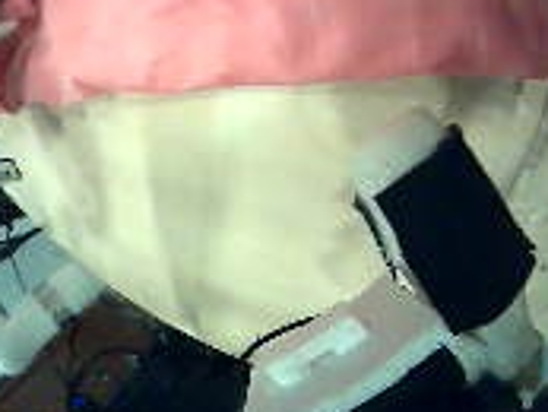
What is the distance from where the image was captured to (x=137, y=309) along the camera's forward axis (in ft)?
1.674

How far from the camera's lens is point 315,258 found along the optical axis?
18.9 centimetres

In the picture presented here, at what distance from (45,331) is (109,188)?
34.6cm

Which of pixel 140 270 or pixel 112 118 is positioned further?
pixel 140 270

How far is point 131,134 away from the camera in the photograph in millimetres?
171

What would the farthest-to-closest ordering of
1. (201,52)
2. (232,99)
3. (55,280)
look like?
(55,280), (232,99), (201,52)

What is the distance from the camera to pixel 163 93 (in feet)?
0.440

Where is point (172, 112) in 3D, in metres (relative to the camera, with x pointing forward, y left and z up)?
(0.150, 0.072, 0.065)

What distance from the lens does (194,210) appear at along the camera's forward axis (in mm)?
197

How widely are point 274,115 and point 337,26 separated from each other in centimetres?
6.1

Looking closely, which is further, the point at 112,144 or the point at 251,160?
the point at 112,144

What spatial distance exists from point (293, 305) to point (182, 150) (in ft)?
0.572

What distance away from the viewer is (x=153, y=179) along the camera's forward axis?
0.626 feet

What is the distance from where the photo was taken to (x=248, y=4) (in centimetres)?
9.8

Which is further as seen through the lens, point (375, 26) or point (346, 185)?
point (346, 185)

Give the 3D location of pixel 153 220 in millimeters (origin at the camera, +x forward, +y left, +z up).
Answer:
(221, 118, -18)

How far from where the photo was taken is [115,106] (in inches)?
6.27

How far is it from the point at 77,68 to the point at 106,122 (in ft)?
0.185

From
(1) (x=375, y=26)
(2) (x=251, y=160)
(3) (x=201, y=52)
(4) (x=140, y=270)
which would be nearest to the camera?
(1) (x=375, y=26)

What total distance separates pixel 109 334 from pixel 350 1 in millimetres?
1850

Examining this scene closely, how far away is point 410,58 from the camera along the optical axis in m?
0.099

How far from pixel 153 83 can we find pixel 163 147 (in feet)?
0.178

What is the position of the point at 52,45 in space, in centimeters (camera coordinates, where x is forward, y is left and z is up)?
(11.6, 18.9, 12.9)
